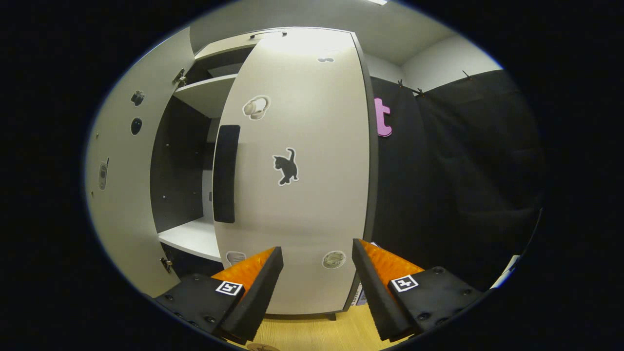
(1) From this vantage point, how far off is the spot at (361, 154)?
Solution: It's 252 mm away.
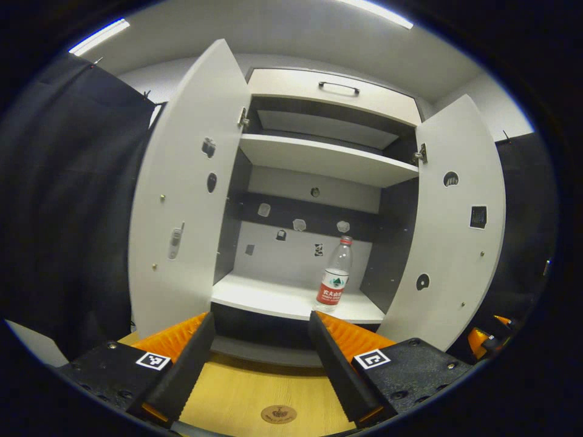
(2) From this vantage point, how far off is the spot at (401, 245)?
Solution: It's 459 mm away.
